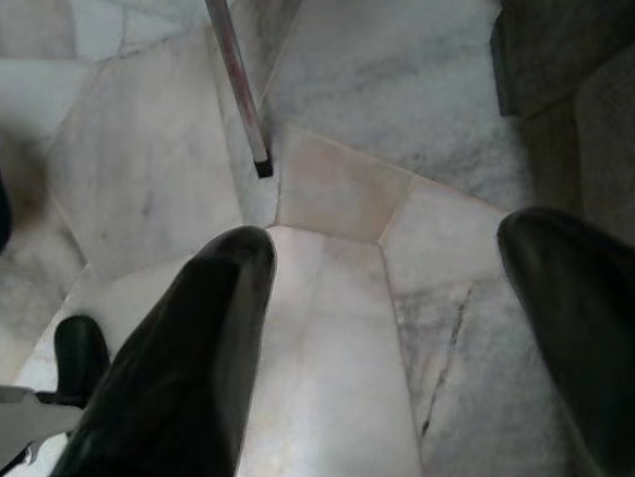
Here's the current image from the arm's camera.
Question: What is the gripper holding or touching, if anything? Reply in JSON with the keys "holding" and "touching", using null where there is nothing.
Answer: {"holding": null, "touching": null}

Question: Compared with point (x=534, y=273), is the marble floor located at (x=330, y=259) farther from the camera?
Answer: Yes

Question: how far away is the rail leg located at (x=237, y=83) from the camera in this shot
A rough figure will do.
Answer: Approximately 50 cm

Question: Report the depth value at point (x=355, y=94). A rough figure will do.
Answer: Approximately 65 cm

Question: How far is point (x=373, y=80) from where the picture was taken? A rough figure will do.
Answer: Approximately 65 cm

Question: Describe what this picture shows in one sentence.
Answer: Two dark gripper fingers are spread apart above a floor of irregular pale marble pieces, with a thin metal leg ending in a black tip near the top and a dark surface in the upper right corner.

